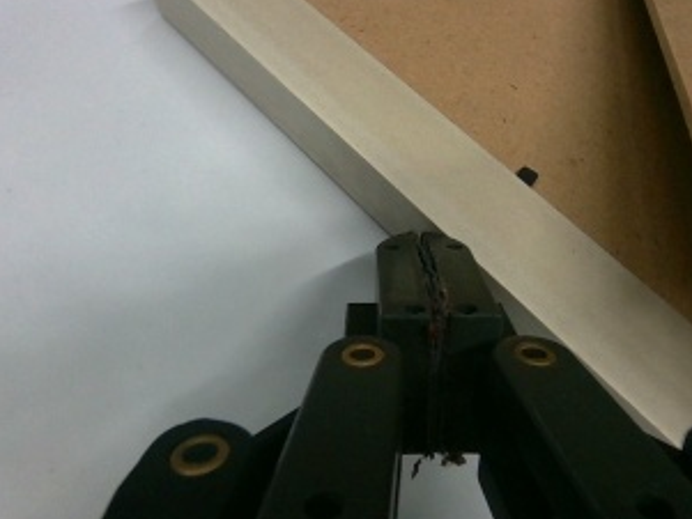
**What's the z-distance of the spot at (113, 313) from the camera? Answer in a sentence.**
From the lens, the spot at (113, 313) is about 0.110m away.

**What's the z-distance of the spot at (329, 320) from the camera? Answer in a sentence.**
From the lens, the spot at (329, 320) is about 0.111m away.

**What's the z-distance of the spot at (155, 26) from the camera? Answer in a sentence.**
From the lens, the spot at (155, 26) is about 0.150m away.

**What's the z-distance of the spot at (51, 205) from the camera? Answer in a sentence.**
From the lens, the spot at (51, 205) is about 0.122m away.

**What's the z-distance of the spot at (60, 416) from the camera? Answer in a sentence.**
From the lens, the spot at (60, 416) is about 0.101m away.

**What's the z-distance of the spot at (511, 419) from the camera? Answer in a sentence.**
From the lens, the spot at (511, 419) is about 0.065m away.

